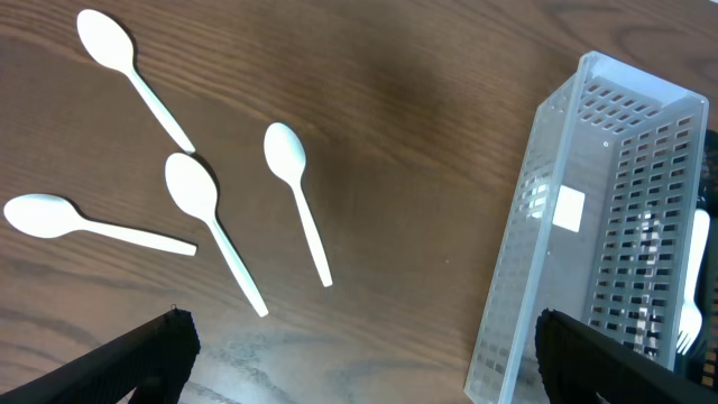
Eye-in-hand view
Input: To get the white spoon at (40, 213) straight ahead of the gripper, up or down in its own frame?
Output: In the end effector's frame, the vertical direction toward the white spoon at (40, 213) is down.
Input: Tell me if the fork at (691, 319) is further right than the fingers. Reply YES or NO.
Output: YES
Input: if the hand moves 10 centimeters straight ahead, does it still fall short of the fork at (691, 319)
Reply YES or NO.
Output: YES
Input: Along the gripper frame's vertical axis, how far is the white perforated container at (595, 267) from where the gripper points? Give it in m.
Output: For the arm to point straight at the white perforated container at (595, 267), its up/down shift in the gripper's frame is 0.156 meters down.
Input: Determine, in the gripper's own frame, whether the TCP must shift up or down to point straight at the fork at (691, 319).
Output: In gripper coordinates, pointing straight at the fork at (691, 319) requires the gripper to move down.
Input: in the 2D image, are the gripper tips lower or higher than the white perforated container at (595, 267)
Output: In the 2D image, the gripper tips appear lower than the white perforated container at (595, 267).
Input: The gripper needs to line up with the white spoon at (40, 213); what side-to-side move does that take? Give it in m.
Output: Roughly 0.284 meters left for the white spoon at (40, 213).
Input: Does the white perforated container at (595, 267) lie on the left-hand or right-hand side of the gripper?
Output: Hmm, right.
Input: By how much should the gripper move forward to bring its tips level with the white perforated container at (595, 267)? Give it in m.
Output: Approx. 0.240 meters.
